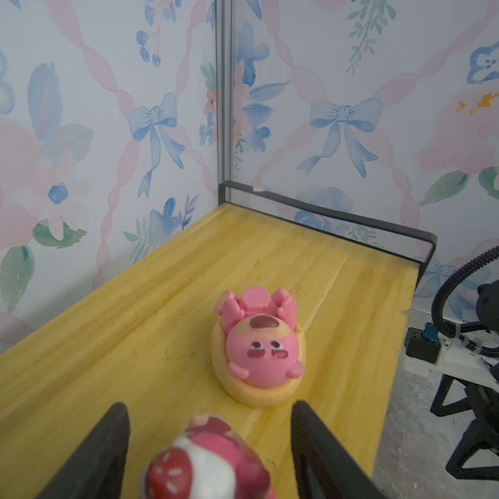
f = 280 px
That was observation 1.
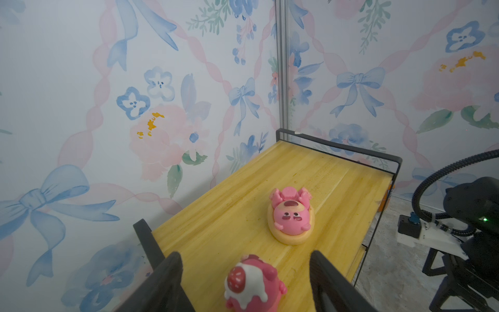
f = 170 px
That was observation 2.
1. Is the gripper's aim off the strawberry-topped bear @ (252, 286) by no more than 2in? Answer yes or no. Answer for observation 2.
Yes
